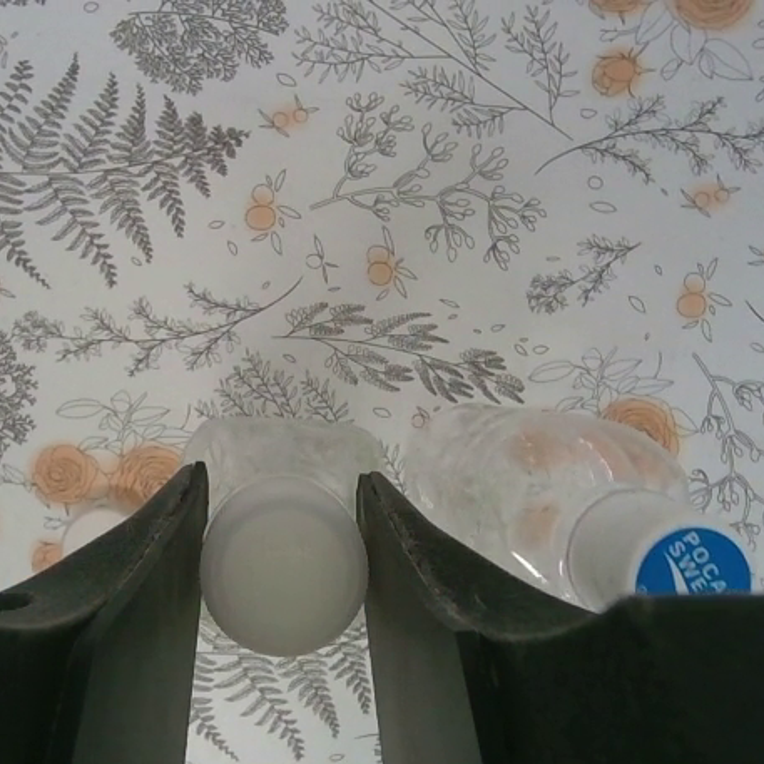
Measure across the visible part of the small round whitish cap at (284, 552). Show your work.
Actual span ≈ 3.5 cm
Endpoints: (284, 477), (284, 656)
Span in the image = 656 − 477 = 179 px
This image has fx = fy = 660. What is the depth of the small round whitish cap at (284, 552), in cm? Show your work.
Distance = focal length × actual span / span in the image = 660 × 3.5 / 179 = 12.9 cm
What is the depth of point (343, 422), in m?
0.29
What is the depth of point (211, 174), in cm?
28.9
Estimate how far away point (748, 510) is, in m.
0.29
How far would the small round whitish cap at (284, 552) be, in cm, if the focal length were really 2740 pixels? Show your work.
Distance = focal length × actual span / span in the image = 2740 × 3.5 / 179 = 53.6 cm
